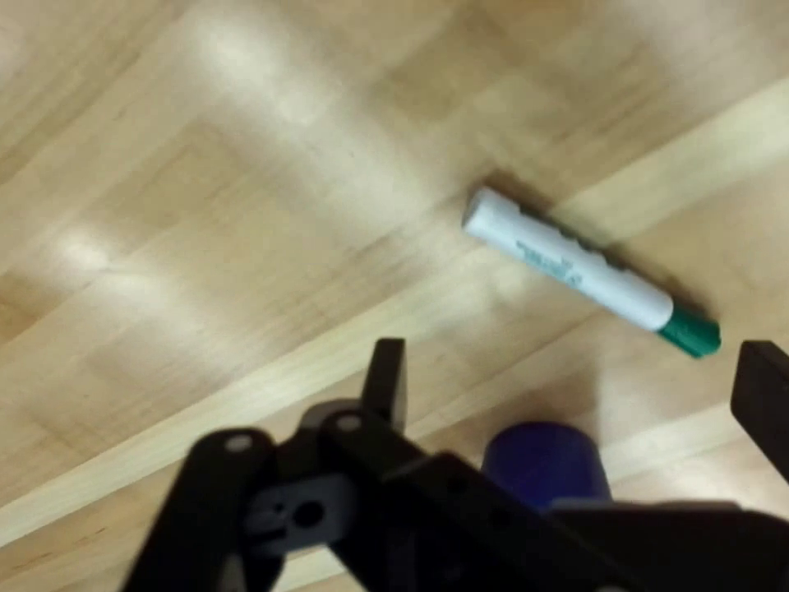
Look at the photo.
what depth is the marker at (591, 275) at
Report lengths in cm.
23.8 cm from the camera.
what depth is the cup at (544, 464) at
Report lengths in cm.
27.9 cm from the camera.
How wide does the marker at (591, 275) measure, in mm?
17 mm wide.
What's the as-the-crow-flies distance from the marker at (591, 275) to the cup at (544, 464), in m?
It's about 0.096 m.
